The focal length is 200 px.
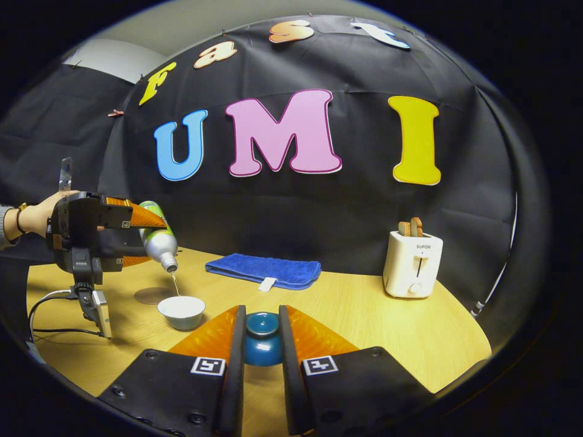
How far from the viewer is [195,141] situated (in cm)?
66.2

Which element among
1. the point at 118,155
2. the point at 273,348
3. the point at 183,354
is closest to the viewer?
the point at 183,354

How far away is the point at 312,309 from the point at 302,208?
33.7cm

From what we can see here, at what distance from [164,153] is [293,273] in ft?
2.67

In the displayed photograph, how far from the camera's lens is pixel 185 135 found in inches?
26.50

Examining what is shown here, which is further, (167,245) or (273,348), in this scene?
(167,245)

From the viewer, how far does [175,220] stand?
782 mm

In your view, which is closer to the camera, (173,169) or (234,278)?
(234,278)

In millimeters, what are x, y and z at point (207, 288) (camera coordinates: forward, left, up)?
(447, 214, -210)

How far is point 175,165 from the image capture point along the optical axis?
0.71 m

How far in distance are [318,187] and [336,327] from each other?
0.42 meters

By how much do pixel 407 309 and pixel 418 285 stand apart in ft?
0.21

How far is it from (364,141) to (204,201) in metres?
0.62

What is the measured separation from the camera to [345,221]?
56.2 cm

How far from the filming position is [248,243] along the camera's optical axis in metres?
0.69

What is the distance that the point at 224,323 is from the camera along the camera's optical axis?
9.9cm

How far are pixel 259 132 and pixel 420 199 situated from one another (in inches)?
21.27

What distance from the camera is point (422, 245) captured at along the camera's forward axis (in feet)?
1.12

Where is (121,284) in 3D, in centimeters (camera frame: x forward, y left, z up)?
(34.3, 44.9, -20.5)

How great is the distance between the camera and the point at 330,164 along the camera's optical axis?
1.721 feet

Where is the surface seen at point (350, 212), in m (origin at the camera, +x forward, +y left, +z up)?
(0.549, -0.173, 0.021)

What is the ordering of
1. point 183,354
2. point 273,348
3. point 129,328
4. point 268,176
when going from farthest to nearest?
1. point 268,176
2. point 129,328
3. point 273,348
4. point 183,354

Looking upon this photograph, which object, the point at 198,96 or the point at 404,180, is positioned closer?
the point at 404,180
